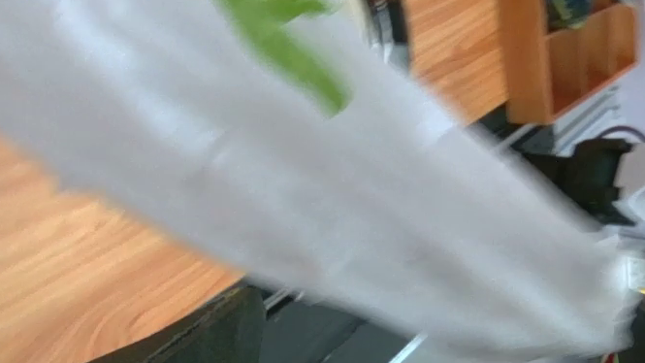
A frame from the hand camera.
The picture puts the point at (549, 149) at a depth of 72.3 cm.
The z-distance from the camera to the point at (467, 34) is 60.0 cm.
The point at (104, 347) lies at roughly 38.8 cm from the camera.
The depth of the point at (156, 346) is 10.7 cm.
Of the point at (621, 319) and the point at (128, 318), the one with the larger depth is the point at (128, 318).
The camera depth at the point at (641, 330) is 11.8 cm.
